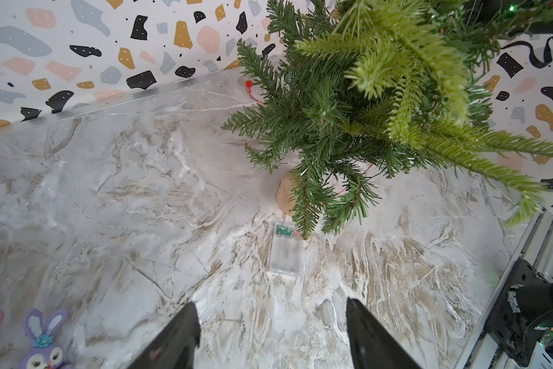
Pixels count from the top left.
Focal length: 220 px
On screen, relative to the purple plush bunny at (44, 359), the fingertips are higher.
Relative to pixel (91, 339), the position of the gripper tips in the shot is higher.
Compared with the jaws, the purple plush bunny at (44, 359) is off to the left.
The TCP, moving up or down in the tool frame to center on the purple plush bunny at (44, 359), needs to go 174 mm down.
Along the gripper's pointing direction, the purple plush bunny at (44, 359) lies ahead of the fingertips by 70 mm.
